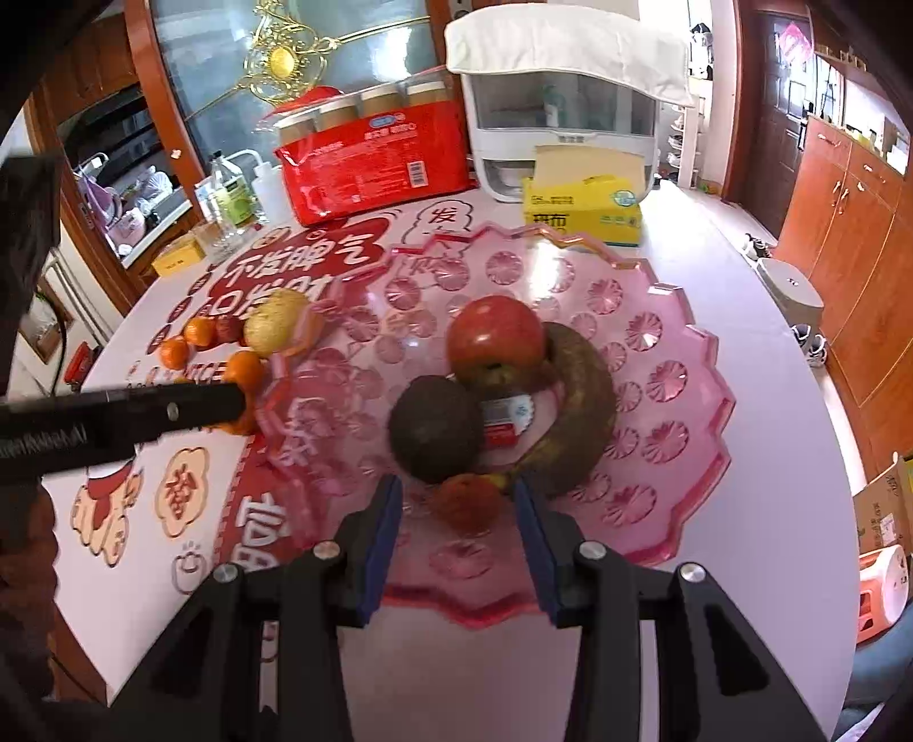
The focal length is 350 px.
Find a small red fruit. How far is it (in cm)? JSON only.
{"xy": [468, 503], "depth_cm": 16.0}
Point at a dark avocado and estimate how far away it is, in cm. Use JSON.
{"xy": [436, 428], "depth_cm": 18.0}
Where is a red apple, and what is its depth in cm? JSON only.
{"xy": [495, 331], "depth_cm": 20.3}
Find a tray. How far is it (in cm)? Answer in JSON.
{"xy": [674, 354], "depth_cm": 18.7}
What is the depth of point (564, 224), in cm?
33.4
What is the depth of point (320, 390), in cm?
21.6
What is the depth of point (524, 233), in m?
0.259
